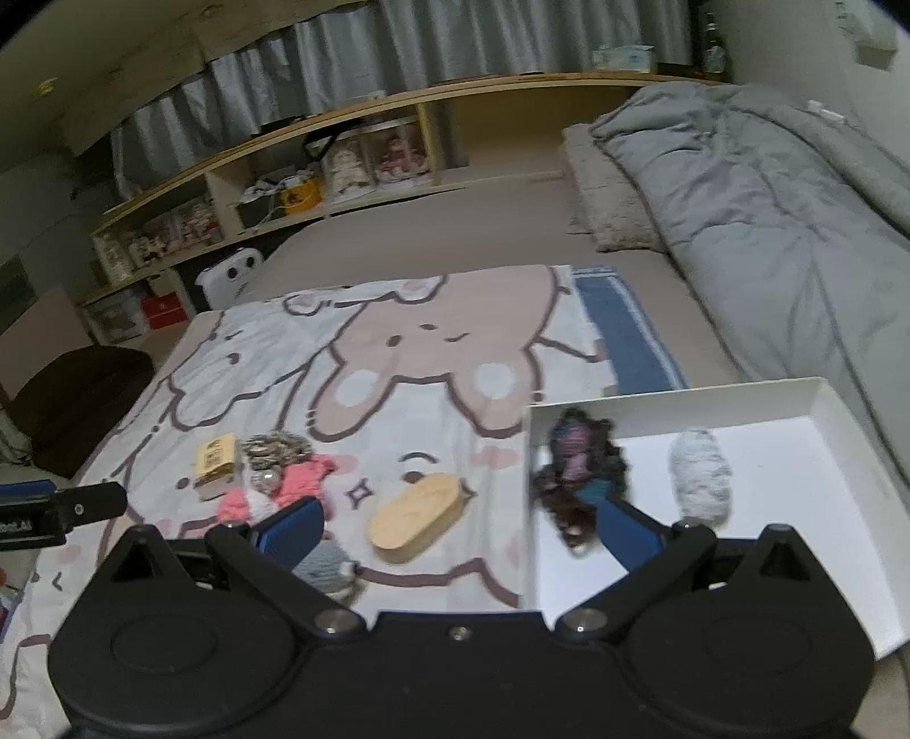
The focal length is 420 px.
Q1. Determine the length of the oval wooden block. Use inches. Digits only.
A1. 3.5

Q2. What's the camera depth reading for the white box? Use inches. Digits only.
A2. 12.3

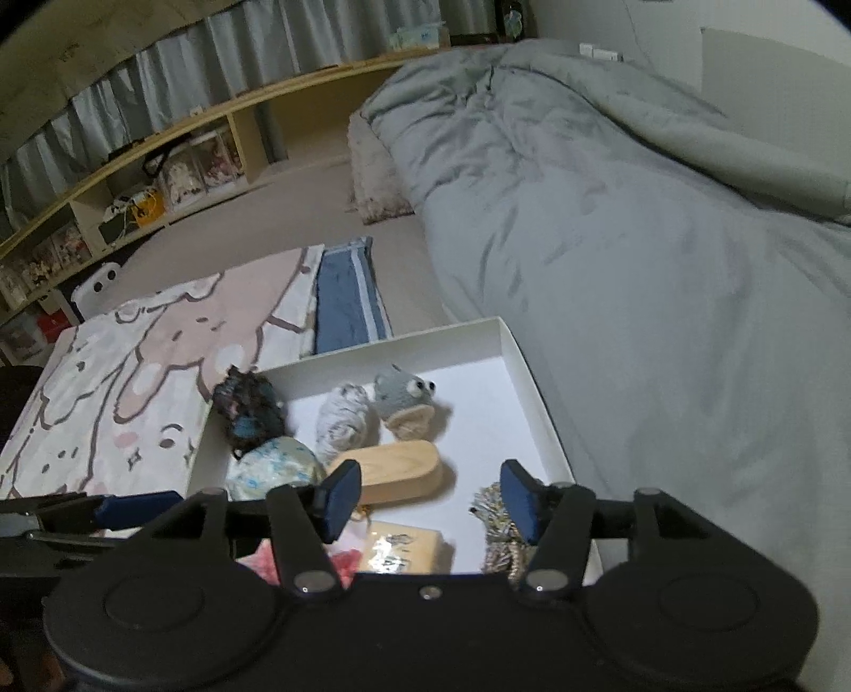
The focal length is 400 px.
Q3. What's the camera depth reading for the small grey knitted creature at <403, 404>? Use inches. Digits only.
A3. 13.2

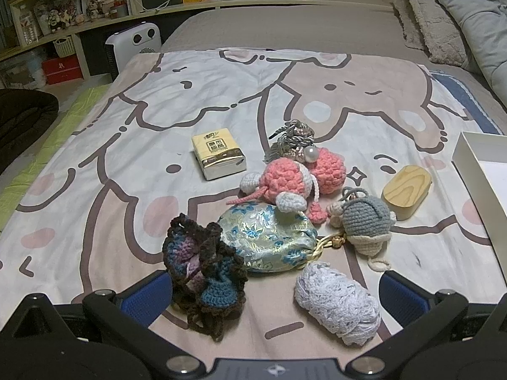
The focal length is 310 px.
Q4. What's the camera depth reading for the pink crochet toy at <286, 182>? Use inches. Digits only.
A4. 12.4

